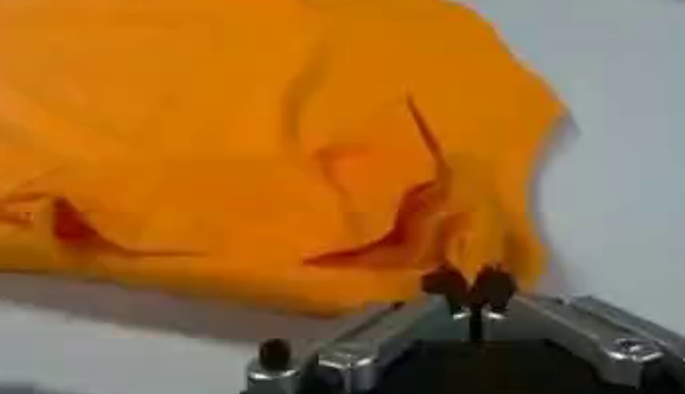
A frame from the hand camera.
[request] Is the surface at x=117, y=242 or the surface at x=365, y=113 the nearer one? Reply in plain English.
[reply] The surface at x=117, y=242, it seems.
[request] Which object has the greater depth, the surface at x=159, y=351 or the T-shirt near x=147, y=105? Reply in plain English.
[reply] Probably the T-shirt near x=147, y=105.
[request] I want to know how far the T-shirt near x=147, y=105 is from the surface at x=117, y=242. Reply in plain English.
[reply] Close to 10.8 cm.
[request] Depth of the surface at x=10, y=246 from the viewer? Reply in plain English.
[reply] Depth: 26.5 cm.
[request] What distance is the surface at x=307, y=303 from the camera at? Reply in plain English.
[reply] Approximately 24.8 cm.
[request] What's the depth to the surface at x=670, y=149? Reply in plain English.
[reply] 35.6 cm.
